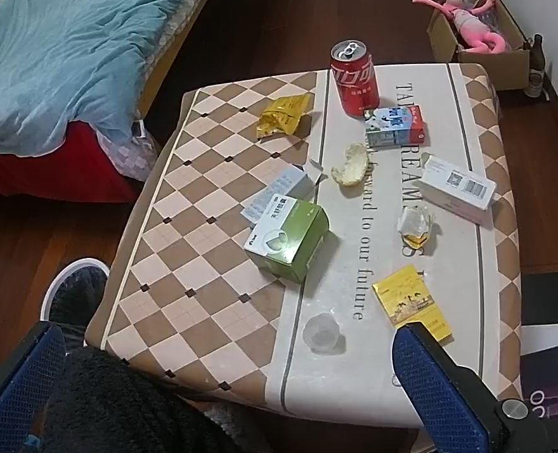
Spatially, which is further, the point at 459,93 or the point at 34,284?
the point at 34,284

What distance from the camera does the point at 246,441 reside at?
0.693 meters

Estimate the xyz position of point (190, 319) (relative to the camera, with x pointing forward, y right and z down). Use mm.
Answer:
(519, -119, 128)

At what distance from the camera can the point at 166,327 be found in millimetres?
523

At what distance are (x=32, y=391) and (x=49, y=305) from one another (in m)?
0.930

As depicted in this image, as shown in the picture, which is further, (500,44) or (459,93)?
(500,44)

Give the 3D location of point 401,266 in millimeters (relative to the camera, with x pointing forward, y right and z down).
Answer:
(472, 153, 50)

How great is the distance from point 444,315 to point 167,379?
0.365 m

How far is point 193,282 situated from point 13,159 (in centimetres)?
99.4

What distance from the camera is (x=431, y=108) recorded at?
1.904 ft

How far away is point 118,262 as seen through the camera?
2.005 feet

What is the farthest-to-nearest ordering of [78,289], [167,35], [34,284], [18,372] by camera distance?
[34,284] > [167,35] > [78,289] > [18,372]

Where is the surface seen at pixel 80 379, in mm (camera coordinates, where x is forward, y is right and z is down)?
(458, -264, 214)

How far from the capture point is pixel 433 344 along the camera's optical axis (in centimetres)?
10.0

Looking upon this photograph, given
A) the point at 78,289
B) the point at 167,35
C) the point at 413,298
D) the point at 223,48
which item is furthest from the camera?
the point at 223,48

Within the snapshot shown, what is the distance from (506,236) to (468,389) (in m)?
0.441

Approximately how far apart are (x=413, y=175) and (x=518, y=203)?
1.886ft

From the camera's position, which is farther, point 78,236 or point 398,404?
point 78,236

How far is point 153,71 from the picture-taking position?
100.0 cm

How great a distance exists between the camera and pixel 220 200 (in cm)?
61.5

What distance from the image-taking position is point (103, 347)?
21.01 inches

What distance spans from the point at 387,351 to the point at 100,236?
116.0 cm

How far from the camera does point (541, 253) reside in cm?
81.2
